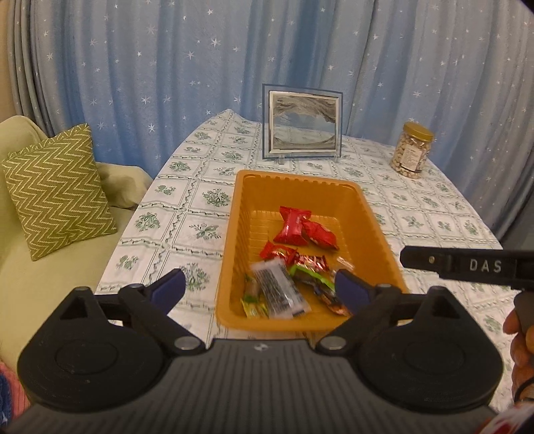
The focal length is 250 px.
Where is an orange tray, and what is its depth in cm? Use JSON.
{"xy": [336, 204], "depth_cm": 42.2}
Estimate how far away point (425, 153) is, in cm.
55.4
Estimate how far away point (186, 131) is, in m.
0.864
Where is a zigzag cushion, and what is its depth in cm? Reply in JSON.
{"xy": [52, 178], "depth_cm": 59.0}
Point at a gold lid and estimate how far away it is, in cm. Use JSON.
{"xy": [416, 130], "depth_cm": 53.8}
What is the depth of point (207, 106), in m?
0.799
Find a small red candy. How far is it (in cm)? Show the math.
Pixel: (325, 238)
Endpoints: (302, 223), (338, 248)
Span in the image = sqrt((338 - 302)^2 + (248 - 223)^2) = 44 px
Actual span ≈ 6.7 cm
Distance = focal length * actual span / span in the image = 250 * 6.7 / 44 = 38.1 cm
